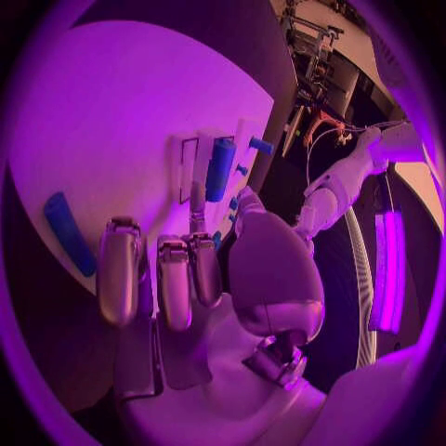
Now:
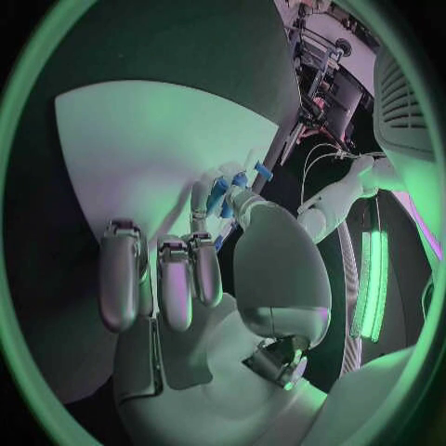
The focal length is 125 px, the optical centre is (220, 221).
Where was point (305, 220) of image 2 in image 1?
[312, 203]
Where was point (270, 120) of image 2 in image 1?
[265, 89]
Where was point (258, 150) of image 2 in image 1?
[255, 122]
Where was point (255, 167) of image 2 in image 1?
[252, 143]
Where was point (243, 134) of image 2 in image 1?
[227, 91]
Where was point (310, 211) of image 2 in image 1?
[318, 192]
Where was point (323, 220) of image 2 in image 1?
[334, 201]
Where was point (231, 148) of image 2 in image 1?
[212, 106]
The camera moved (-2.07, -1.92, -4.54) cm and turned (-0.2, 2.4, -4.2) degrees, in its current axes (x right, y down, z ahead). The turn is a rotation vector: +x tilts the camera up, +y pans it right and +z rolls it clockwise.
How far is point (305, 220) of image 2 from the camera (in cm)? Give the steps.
In image 1: (312, 203)
Lens distortion: too large to triangulate
Depth by eye ~ 31.1 cm
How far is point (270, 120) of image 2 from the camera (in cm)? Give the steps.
In image 1: (265, 89)
Lens distortion: too large to triangulate
Depth by eye ~ 21.7 cm
